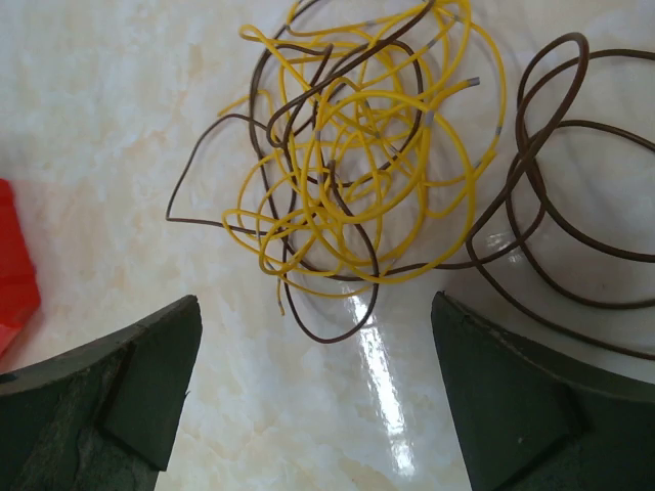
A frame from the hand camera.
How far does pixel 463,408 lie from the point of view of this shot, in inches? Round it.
5 inches
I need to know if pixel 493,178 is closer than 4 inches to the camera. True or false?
false
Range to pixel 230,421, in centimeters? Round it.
22 centimeters
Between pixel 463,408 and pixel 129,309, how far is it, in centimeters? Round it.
24 centimeters
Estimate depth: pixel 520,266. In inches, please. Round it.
5 inches
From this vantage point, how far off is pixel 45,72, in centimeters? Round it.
35 centimeters
